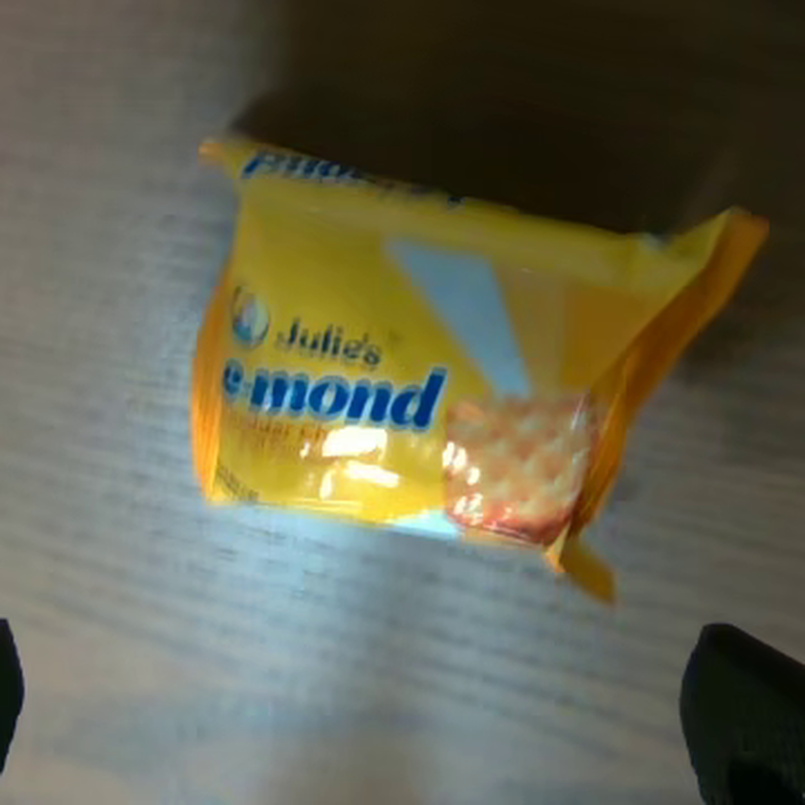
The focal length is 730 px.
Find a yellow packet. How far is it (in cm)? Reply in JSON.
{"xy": [446, 334], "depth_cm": 9.6}
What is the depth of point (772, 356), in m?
0.115
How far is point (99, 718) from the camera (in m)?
0.182
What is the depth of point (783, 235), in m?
0.107
